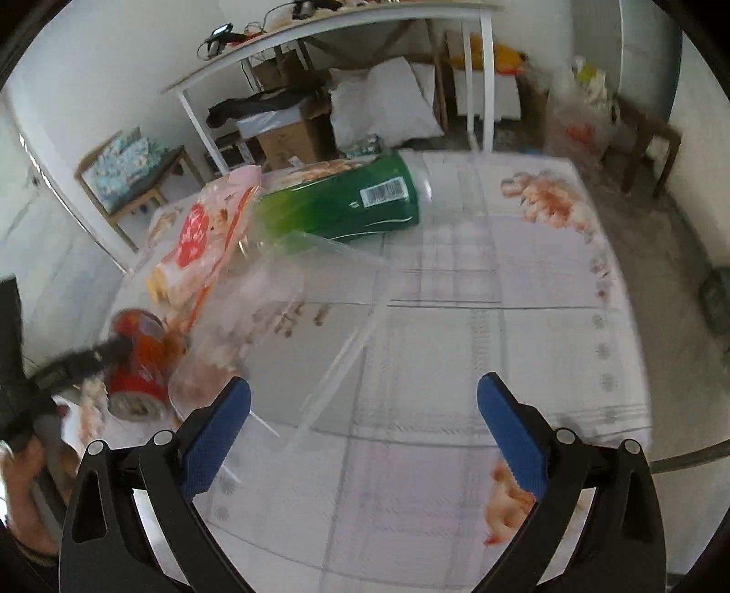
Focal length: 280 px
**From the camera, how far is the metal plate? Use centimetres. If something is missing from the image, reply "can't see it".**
can't see it

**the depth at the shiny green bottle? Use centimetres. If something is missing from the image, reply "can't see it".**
About 19.9 centimetres.

